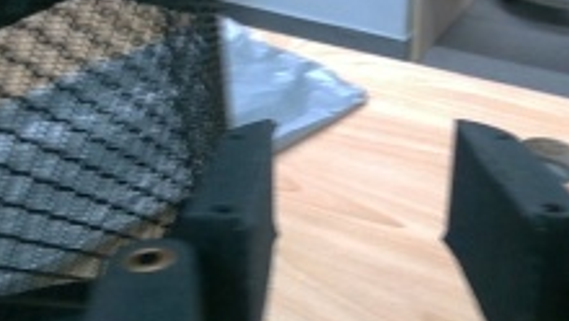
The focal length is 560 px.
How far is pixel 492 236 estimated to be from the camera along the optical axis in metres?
0.085

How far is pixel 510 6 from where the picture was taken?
1919mm

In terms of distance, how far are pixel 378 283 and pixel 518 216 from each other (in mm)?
237

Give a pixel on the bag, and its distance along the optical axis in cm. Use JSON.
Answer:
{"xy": [288, 84], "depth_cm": 47.4}

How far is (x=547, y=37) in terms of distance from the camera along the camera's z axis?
172.0 centimetres

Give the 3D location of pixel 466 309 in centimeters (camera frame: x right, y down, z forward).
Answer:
(9.3, 7.6, 28.5)

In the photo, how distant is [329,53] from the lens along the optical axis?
0.517 metres

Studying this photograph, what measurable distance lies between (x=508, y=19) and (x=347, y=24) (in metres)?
0.570

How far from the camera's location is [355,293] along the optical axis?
0.300m

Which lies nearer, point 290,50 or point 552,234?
point 552,234

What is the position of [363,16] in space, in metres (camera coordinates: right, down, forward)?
(0.243, -0.441, 1.689)

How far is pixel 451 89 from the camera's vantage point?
1.483 feet

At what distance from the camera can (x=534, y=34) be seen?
1.737 m

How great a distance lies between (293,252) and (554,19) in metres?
1.813

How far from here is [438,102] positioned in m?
0.437

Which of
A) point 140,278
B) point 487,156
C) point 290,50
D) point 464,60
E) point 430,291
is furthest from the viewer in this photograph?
point 464,60

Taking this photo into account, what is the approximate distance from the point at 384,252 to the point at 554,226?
0.254 metres

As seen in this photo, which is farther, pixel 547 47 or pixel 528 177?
pixel 547 47
